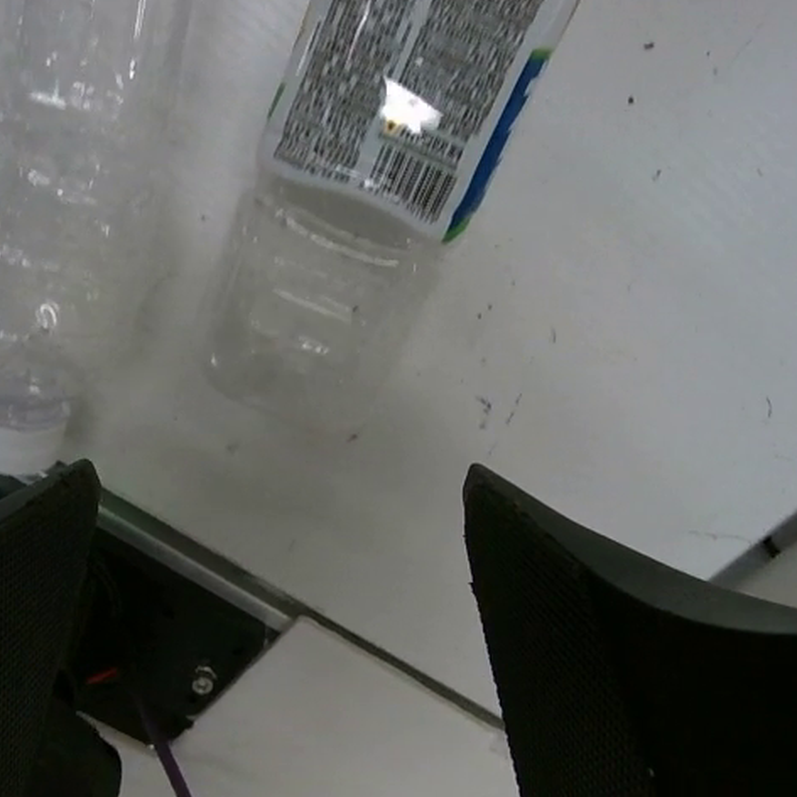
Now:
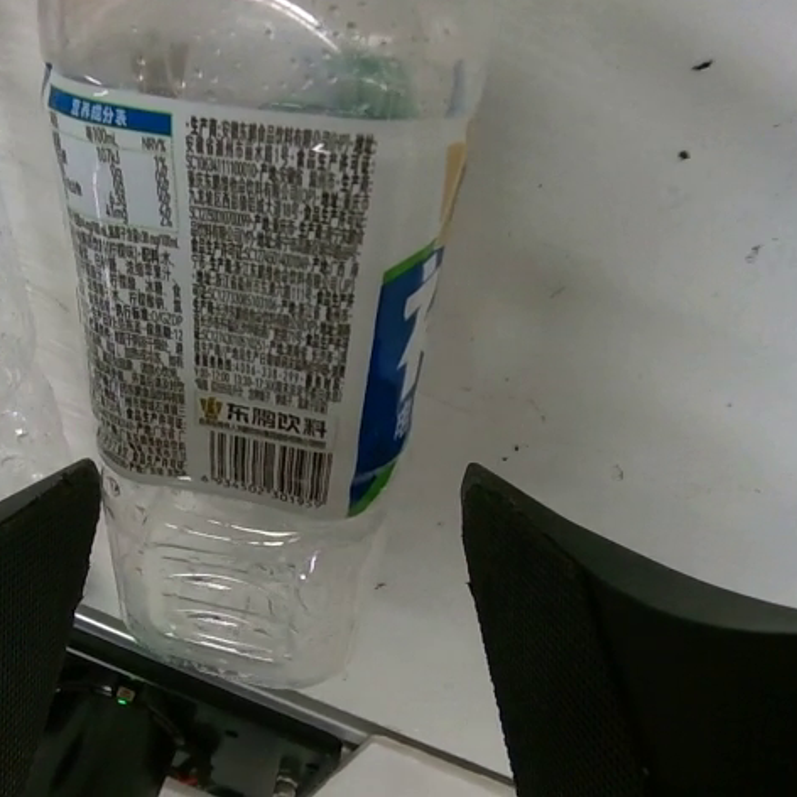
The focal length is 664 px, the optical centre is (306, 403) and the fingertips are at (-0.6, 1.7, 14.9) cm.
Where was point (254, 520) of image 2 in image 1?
[377, 233]
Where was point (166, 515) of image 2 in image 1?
[310, 224]
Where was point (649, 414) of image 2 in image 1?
[580, 288]
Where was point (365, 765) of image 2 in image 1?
[285, 653]
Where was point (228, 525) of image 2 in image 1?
[354, 238]
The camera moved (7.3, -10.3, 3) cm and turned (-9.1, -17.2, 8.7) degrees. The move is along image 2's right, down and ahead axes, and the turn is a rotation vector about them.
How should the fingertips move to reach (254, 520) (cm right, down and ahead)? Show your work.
Match in image 1: (377, 233)
Lens distortion: small
With the camera's turn undone = (377, 233) rotated by (9.1, 17.2, -8.7) degrees = (562, 69)
Disparity in y = 69 - 520 = -451 px
Pixels from centre = 69 - 403 = -334 px
Depth = (focal length * move down - pixels from centre * move ahead) / disparity = (664 * (-10.3) - (-334) * 3) / (-451) = (-6839.2 - (-1002)) / (-451) = -5837.2 / (-451) = 12.9 cm
Right of the camera = (x - centre x) * depth / focal length = (254 - 306) * 12.9 / 664 = -1.0 cm
Down from the camera = (y - centre y) * depth / focal length = (520 - 403) * 12.9 / 664 = 2.3 cm
Offset = (right, down, depth) - fingertips = (-1.0, 2.3, 12.9) - (-0.6, 1.7, 14.9) = (-0.4, 0.6, -2.0) cm
If I closed now, would that point be between the fingertips? maybe
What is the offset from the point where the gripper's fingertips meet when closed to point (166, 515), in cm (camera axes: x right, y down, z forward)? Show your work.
Match in image 1: (310, 224)
Lens distortion: small
With the camera's turn undone = (310, 224) rotated by (9.1, 17.2, -8.7) degrees = (483, 79)
Disparity in y = 79 - 515 = -436 px
Pixels from centre = 79 - 403 = -324 px
Depth = (focal length * move down - pixels from centre * move ahead) / disparity = (664 * (-10.3) - (-324) * 3) / (-436) = (-6839.2 - (-972)) / (-436) = -5867.2 / (-436) = 13.5 cm
Right of the camera = (x - centre x) * depth / focal length = (166 - 306) * 13.5 / 664 = -2.8 cm
Down from the camera = (y - centre y) * depth / focal length = (515 - 403) * 13.5 / 664 = 2.3 cm
Offset = (right, down, depth) - fingertips = (-2.8, 2.3, 13.5) - (-0.6, 1.7, 14.9) = (-2.2, 0.6, -1.4) cm
If I closed now, would that point be between the fingertips? maybe
